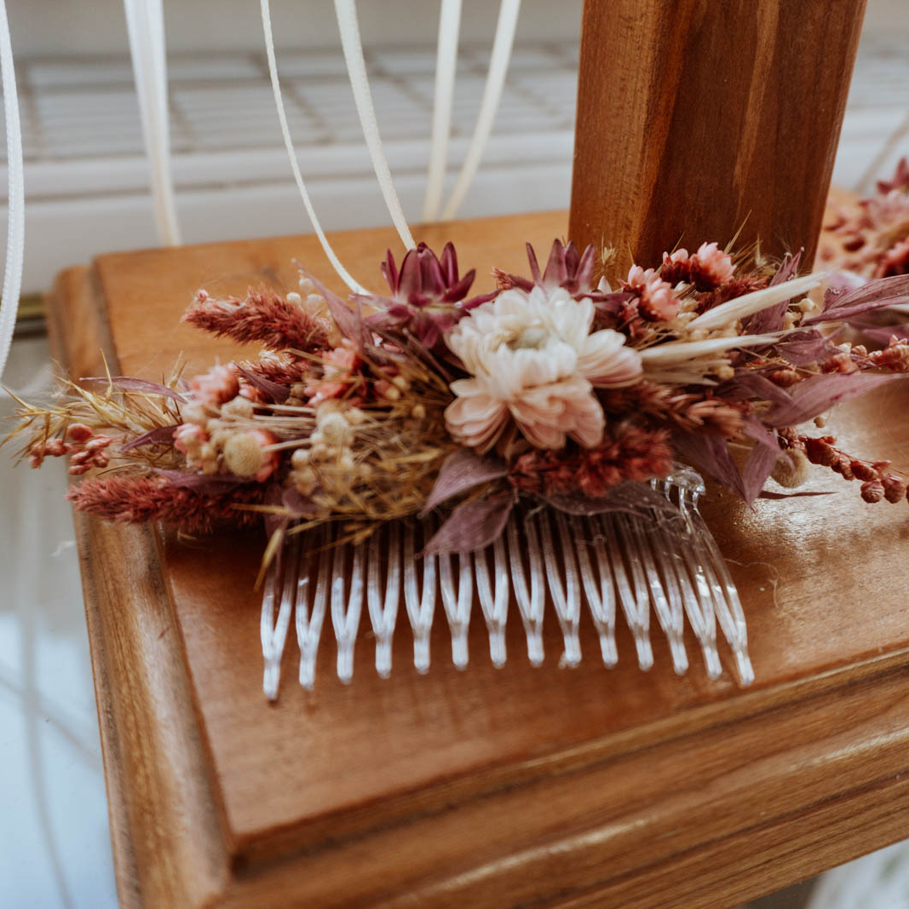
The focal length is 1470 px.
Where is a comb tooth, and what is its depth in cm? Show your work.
Location: (722, 592)
Opposite edges: (689, 491), (750, 681)
Size in the image = sqrt((750 - 689)^2 + (681 - 491)^2) = 200 px
Actual size: about 3.3 cm
Distance = focal length * actual size / size in the image = 1470 * 3.3 / 200 = 24.3 cm
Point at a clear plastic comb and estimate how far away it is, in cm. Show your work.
Location: (511, 575)
Opposite edges: (266, 604), (732, 579)
Size in the image = sqrt((732 - 266)^2 + (604 - 579)^2) = 467 px
Actual size: about 7.7 cm
Distance = focal length * actual size / size in the image = 1470 * 7.7 / 467 = 24.2 cm
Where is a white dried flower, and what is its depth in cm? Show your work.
Location: (534, 370)
Opposite edges: (452, 390), (634, 350)
Size in the image = sqrt((634 - 452)^2 + (390 - 350)^2) = 186 px
Actual size: about 2.9 cm
Distance = focal length * actual size / size in the image = 1470 * 2.9 / 186 = 22.9 cm
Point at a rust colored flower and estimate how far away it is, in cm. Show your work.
Location: (166, 503)
Opposite edges: (66, 497), (261, 515)
Size in the image = sqrt((261 - 66)^2 + (515 - 497)^2) = 196 px
Actual size: about 3.3 cm
Distance = focal length * actual size / size in the image = 1470 * 3.3 / 196 = 24.8 cm
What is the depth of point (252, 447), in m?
0.237
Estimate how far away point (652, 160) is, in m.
0.272
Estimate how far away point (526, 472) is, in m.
0.233
